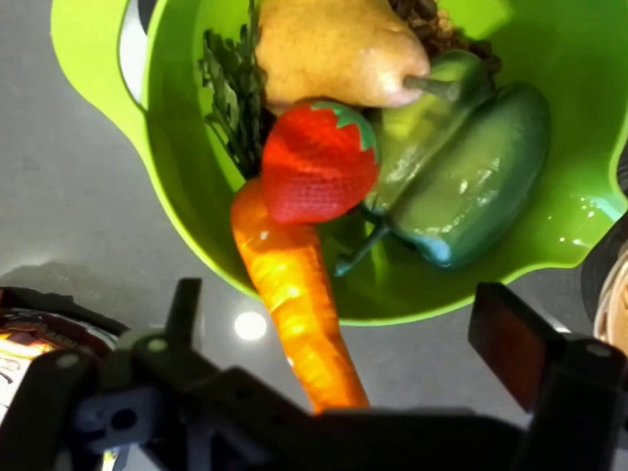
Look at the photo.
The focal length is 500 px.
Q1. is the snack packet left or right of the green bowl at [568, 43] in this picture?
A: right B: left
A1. B: left

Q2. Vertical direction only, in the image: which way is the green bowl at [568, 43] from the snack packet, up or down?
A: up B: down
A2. A: up

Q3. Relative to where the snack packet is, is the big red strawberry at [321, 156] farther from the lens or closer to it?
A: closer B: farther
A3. A: closer

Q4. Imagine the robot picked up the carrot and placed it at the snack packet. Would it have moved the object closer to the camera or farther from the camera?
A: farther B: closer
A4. A: farther

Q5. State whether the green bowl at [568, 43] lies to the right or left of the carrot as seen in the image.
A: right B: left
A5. A: right

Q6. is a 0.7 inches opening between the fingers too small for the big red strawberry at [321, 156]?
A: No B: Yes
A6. B: Yes

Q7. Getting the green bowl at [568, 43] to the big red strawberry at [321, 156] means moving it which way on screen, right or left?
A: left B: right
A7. A: left

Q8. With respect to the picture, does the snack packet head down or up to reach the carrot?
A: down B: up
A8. B: up

